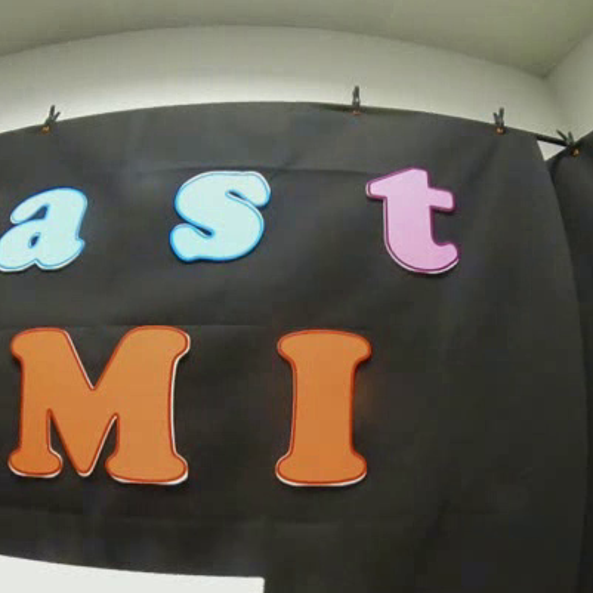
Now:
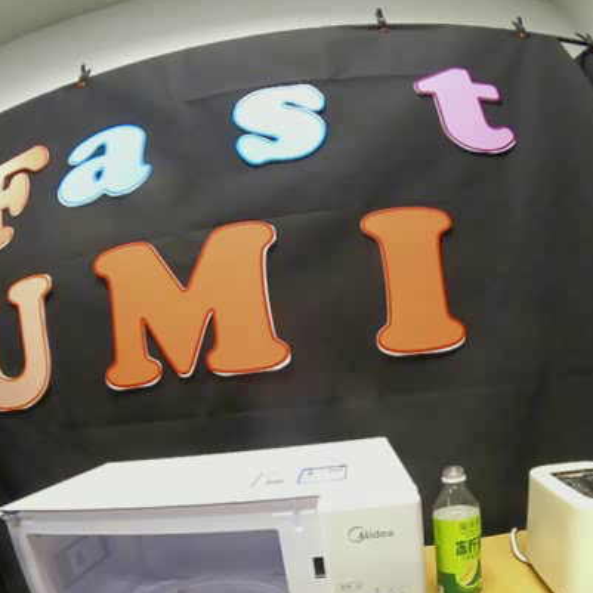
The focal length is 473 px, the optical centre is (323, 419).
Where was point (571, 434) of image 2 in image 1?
[460, 575]
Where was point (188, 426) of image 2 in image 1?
[82, 524]
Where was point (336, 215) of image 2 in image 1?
[255, 329]
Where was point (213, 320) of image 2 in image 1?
[116, 424]
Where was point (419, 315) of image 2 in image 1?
[321, 447]
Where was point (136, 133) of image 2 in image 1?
[79, 201]
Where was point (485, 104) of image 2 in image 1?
[436, 214]
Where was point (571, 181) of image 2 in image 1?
[508, 310]
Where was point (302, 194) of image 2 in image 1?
[225, 301]
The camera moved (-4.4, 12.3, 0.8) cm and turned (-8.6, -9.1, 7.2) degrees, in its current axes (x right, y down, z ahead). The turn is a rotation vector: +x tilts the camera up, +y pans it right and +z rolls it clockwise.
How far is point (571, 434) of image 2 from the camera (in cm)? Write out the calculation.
In image 1: (460, 575)
Lens distortion: too large to triangulate
Depth ≈ 79.7 cm
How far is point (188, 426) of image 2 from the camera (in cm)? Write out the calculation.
In image 1: (82, 524)
Lens distortion: too large to triangulate
Depth ≈ 83.5 cm
